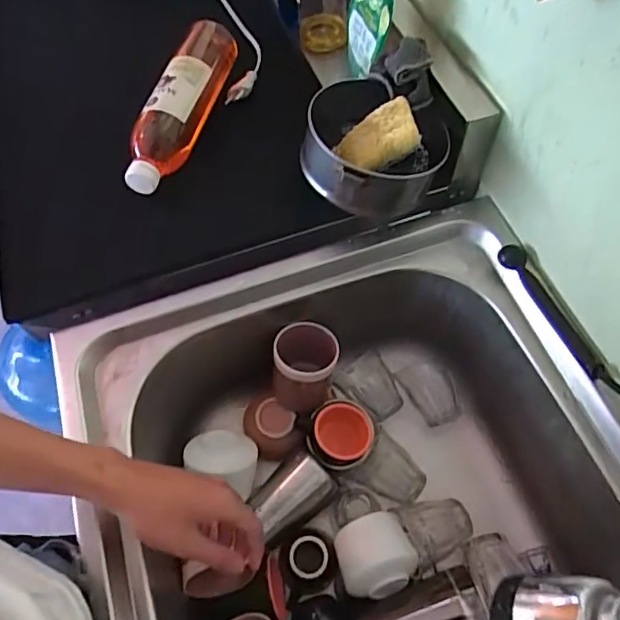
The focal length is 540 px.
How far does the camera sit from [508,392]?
0.586 metres

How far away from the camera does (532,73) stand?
47.2 cm

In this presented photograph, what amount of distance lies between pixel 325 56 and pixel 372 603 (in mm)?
666

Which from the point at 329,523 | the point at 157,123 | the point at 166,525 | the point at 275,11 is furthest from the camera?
the point at 275,11

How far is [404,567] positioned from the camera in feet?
1.745

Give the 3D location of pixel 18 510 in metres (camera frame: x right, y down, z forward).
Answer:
(-0.261, 0.179, 0.484)

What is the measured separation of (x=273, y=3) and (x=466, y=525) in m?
0.679

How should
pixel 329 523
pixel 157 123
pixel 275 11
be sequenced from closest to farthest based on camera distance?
pixel 157 123, pixel 329 523, pixel 275 11

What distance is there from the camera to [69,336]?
21.23 inches

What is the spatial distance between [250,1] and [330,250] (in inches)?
14.34

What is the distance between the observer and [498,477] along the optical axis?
0.631 m

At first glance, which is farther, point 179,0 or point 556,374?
point 179,0

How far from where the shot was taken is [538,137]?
49.3 centimetres

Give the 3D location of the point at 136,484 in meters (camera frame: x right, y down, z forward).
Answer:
(-0.133, 0.134, 0.414)

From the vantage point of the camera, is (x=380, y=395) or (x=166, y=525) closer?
(x=166, y=525)

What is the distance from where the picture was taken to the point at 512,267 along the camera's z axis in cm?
55.1

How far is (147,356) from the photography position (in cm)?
53.6

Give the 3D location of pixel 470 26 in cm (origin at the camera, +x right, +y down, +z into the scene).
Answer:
(16.4, -29.1, 55.4)

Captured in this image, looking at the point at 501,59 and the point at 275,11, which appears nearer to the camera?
the point at 501,59

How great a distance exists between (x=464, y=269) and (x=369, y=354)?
150 mm

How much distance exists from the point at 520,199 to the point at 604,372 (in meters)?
0.193

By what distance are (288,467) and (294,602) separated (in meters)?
0.143

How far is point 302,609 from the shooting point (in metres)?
0.582
